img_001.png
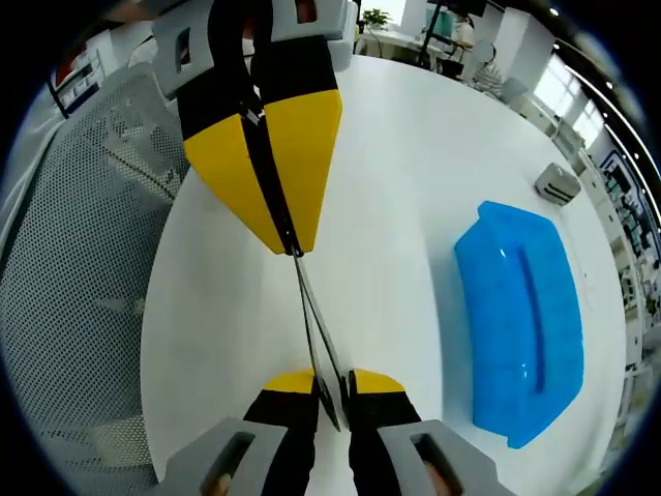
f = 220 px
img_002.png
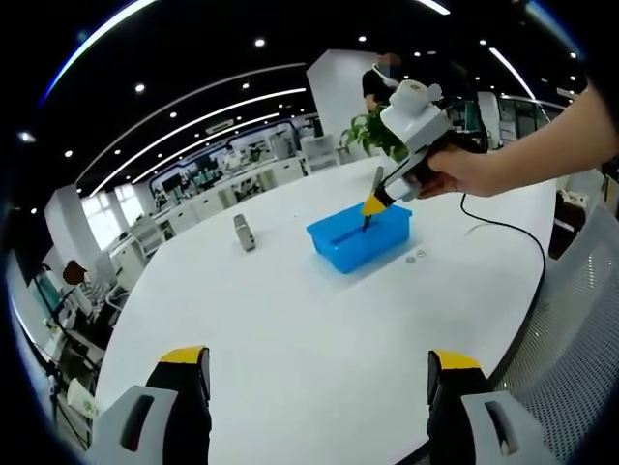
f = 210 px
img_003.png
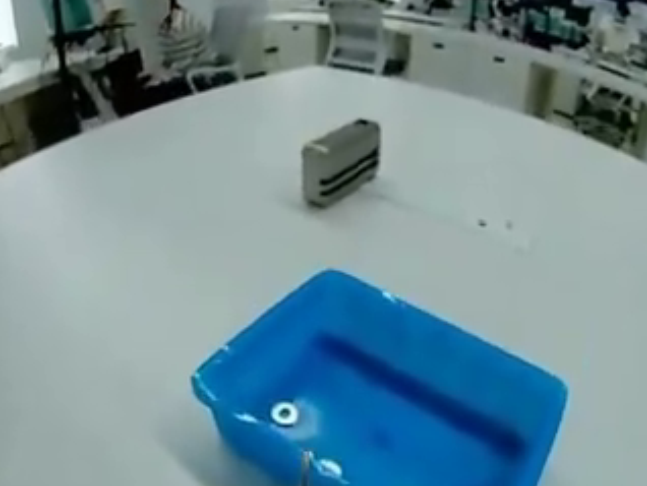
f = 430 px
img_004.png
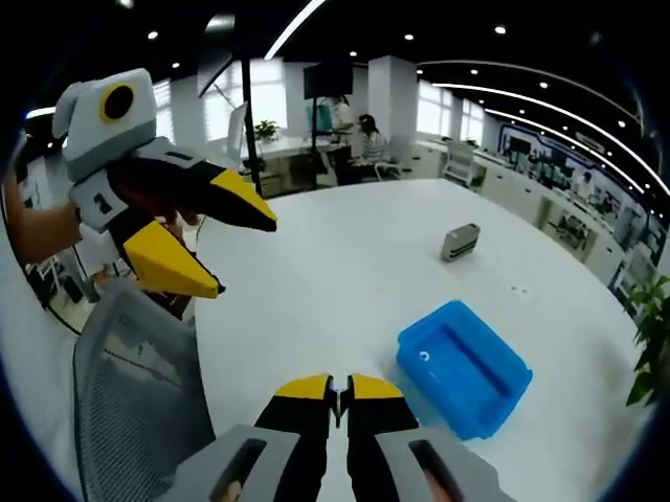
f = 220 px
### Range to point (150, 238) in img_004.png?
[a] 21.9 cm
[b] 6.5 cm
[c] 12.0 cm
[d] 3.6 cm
b

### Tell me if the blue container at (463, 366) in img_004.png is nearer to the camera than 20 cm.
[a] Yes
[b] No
b

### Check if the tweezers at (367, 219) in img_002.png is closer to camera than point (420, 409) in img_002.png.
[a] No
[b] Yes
a

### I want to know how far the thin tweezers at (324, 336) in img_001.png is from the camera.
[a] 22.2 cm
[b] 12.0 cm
b

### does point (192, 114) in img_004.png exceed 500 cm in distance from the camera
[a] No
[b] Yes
a

